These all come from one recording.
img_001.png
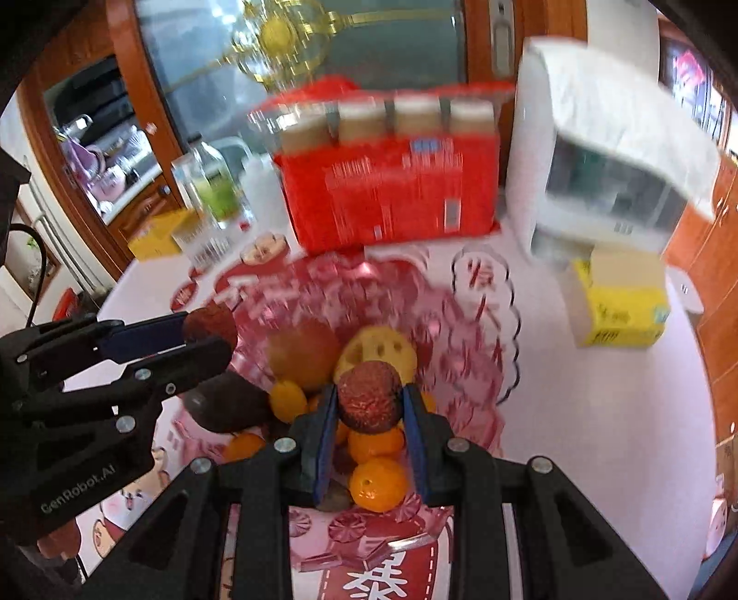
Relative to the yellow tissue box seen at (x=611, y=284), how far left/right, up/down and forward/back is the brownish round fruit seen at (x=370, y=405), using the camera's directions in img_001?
270 mm to the left; 71 mm down; 123 mm back

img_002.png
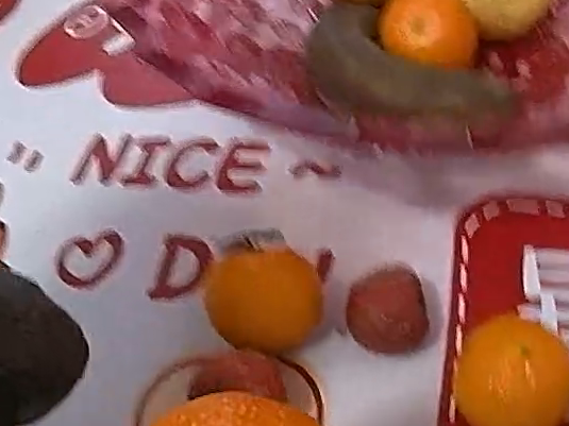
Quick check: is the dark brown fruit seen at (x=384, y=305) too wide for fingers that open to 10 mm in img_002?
Yes

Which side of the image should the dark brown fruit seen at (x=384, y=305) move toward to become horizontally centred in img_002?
Left

